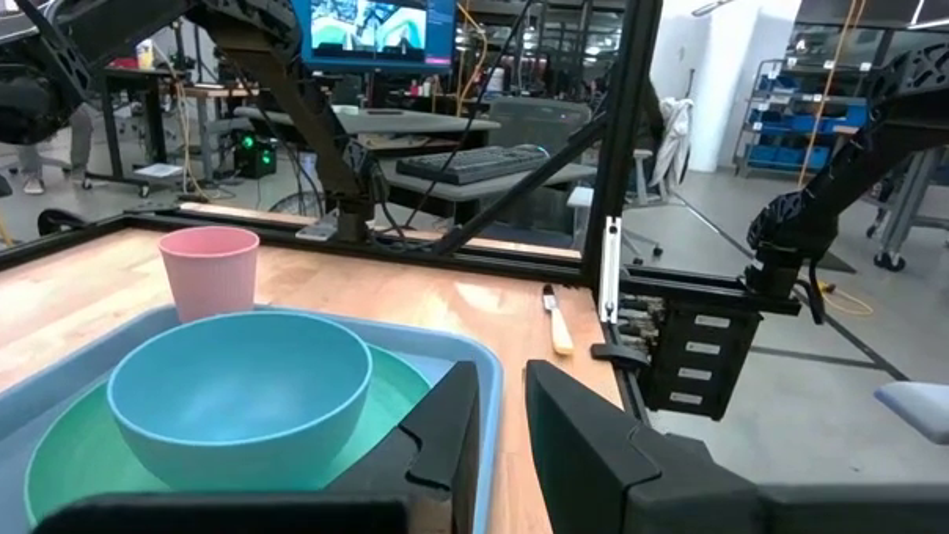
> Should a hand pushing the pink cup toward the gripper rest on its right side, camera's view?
no
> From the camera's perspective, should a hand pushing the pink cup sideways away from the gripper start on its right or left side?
right
